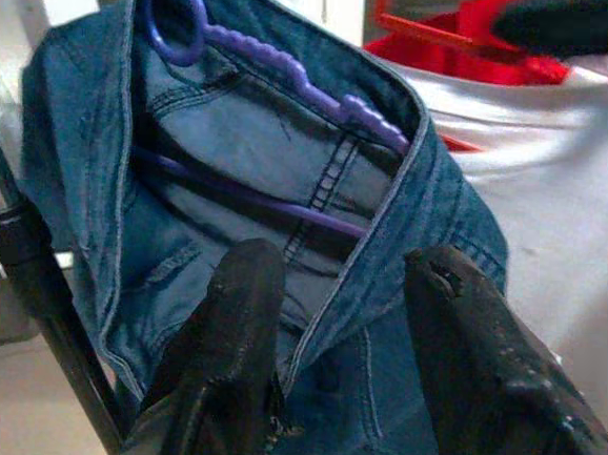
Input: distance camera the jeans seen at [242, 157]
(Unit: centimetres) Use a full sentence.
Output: The distance between the lens and the jeans seen at [242, 157] is 19.9 centimetres.
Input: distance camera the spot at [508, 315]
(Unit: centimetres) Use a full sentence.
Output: The distance between the lens and the spot at [508, 315] is 6.9 centimetres.
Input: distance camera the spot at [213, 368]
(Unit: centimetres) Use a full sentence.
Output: The distance between the lens and the spot at [213, 368] is 6.1 centimetres.
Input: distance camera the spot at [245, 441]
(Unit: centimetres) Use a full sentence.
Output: The distance between the lens and the spot at [245, 441] is 6.4 centimetres.
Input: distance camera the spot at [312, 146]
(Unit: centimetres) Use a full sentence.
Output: The distance between the lens and the spot at [312, 146] is 19.0 centimetres.
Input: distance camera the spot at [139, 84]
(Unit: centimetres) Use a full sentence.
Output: The distance between the lens and the spot at [139, 84] is 20.0 centimetres.
